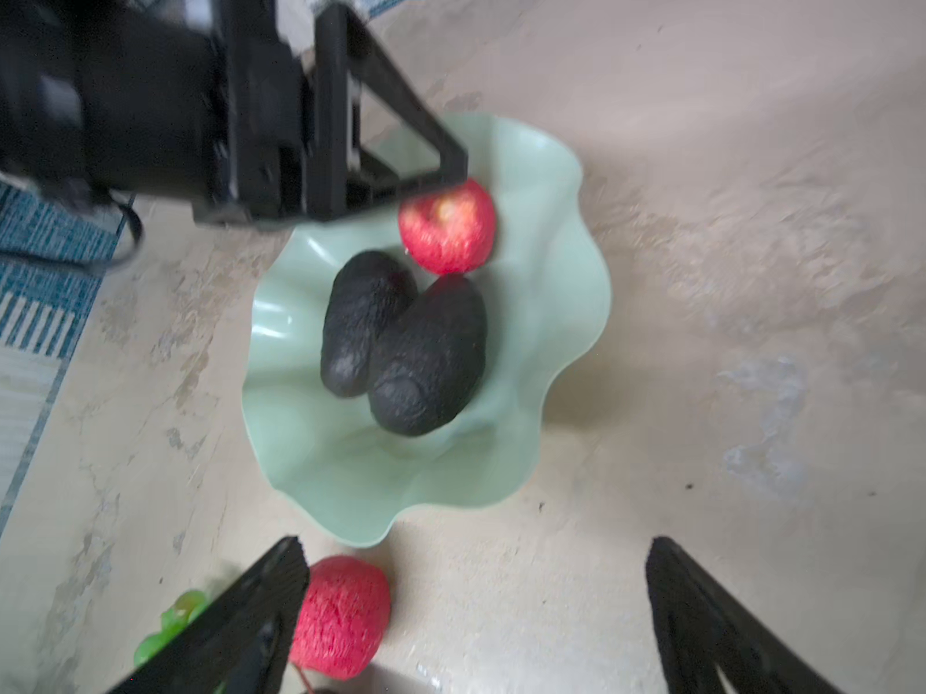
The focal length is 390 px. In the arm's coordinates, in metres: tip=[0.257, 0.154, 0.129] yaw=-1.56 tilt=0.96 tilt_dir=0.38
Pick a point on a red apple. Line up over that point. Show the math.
Red apple: pixel (447, 226)
Spot straight below the gripper: (581, 542)
Offset right in the picture ≈ -0.043 m
Offset up in the picture ≈ 0.149 m
Picture right, in the arm's axes = (cos(yaw), sin(yaw)) = (cos(-1.56), sin(-1.56)) = (0.011, -1.000)
Picture up, in the arm's axes = (-sin(yaw), cos(yaw)) = (1.000, 0.011)
Move = offset right × picture right + offset up × picture up = -0.043 × (0.011, -1.000) + 0.149 × (1.000, 0.011) = (0.149, 0.045) m
Goal = tip + move = (0.257, 0.154) + (0.149, 0.045) = (0.406, 0.199) m
Length of the move = √(0.149² + 0.045²) = 0.156 m
Lined up to begin with (within 0.02 m)? 0.156 ≥ 0.02, so no
